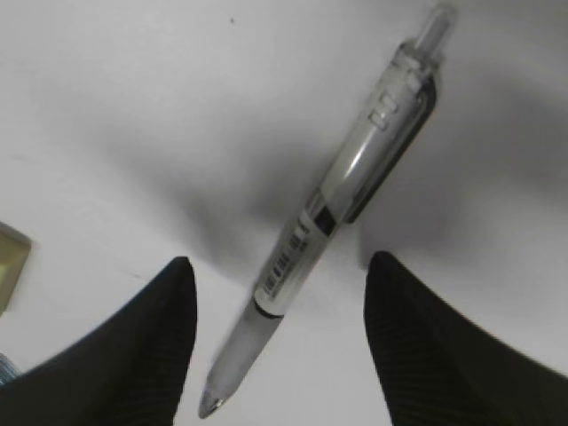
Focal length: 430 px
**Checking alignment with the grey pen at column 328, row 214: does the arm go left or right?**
right

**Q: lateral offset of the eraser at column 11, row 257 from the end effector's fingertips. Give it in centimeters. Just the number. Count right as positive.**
-8.1

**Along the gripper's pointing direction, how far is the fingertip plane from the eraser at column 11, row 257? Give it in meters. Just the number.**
0.016

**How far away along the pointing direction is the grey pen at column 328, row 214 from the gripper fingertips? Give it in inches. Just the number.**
0.2

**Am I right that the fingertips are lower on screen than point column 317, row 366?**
no

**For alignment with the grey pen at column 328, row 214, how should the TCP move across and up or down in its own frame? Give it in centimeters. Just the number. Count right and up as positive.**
1.3, 2.0

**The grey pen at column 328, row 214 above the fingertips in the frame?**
yes

